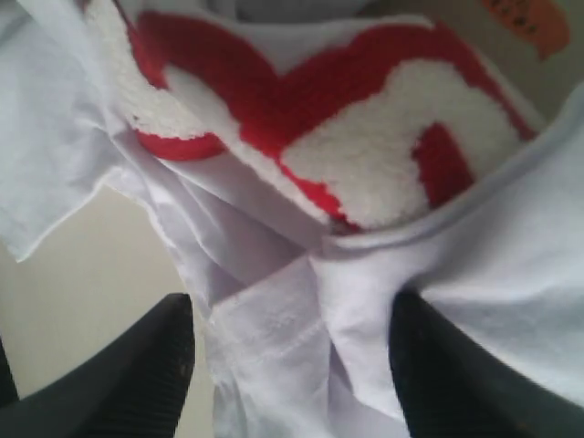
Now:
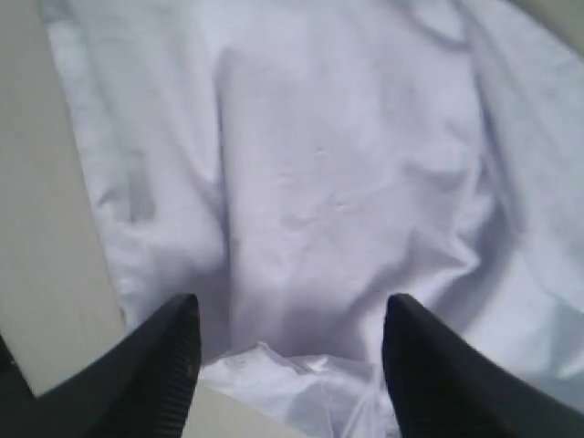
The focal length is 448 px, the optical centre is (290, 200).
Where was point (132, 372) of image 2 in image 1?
on the gripper
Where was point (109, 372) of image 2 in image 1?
on the gripper
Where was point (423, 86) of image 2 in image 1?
out of view
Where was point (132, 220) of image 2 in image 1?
out of view
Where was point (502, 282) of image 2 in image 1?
out of view
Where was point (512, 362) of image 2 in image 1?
out of view
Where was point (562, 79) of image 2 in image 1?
out of view
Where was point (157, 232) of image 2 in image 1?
out of view
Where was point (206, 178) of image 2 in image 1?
out of view
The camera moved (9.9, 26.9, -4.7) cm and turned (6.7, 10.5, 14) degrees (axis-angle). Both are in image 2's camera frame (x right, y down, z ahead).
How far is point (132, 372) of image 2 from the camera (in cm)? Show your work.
In image 1: it moves with the camera, so can't triangulate
Estimated depth ≈ 7.9 cm
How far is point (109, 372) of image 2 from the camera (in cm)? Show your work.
In image 1: it moves with the camera, so can't triangulate
Estimated depth ≈ 7.8 cm
